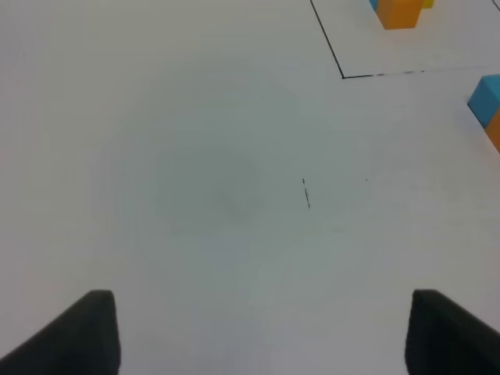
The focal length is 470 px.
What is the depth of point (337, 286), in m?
0.385
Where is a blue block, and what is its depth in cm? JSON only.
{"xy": [485, 99], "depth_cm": 48.5}
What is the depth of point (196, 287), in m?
0.379
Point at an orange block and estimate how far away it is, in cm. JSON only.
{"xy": [396, 13], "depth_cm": 57.5}
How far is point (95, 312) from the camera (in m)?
0.110
